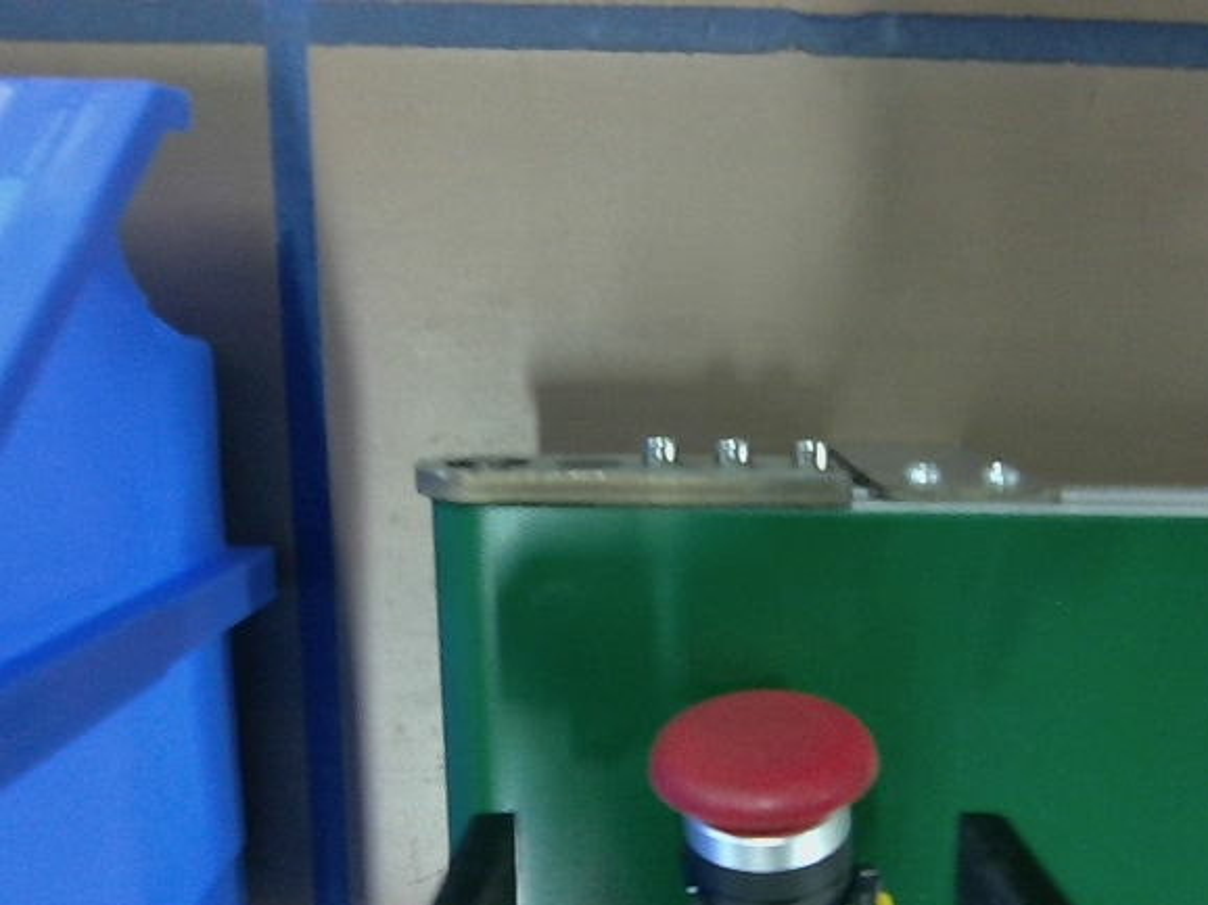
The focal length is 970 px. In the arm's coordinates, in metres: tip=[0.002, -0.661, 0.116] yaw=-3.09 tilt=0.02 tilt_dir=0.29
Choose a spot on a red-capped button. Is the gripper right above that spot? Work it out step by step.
Red-capped button: at (755, 761)
Where the gripper would land: (747, 829)
Gap right in the image ≈ 0.002 m
Gap up in the image ≈ 0.010 m
Image right, in the arm's axes = (cos(yaw), sin(yaw)) = (cos(-3.09), sin(-3.09)) = (-0.999, -0.052)
Image up, in the arm's axes = (-sin(yaw), cos(yaw)) = (0.052, -0.999)
Move = gap right × image right + gap up × image up = 0.002 × (-0.999, -0.052) + 0.010 × (0.052, -0.999) = (-0.001, -0.010) m
Target = tip + move = (0.002, -0.661) + (-0.001, -0.010) = (0.001, -0.671) m
Length of the move = √((-0.001)² + (-0.010)²) = 0.010 m
Lined up (within 0.02 m)? 0.010 < 0.02, so yes
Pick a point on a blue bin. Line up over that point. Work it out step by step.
Blue bin: at (122, 584)
Where the gripper would land: (747, 829)
Gap right in the image ≈ -0.125 m
Gap up in the image ≈ 0.040 m
Image right, in the arm's axes = (cos(yaw), sin(yaw)) = (cos(-3.09), sin(-3.09)) = (-0.999, -0.052)
Image up, in the arm's axes = (-sin(yaw), cos(yaw)) = (0.052, -0.999)
Move = gap right × image right + gap up × image up = -0.125 × (-0.999, -0.052) + 0.040 × (0.052, -0.999) = (0.127, -0.033) m
Target = tip + move = (0.002, -0.661) + (0.127, -0.033) = (0.129, -0.694) m
Length of the move = √(0.127² + (-0.033)²) = 0.131 m
Lined up before moving (within 0.02 m)? 0.131 ≥ 0.02, so no
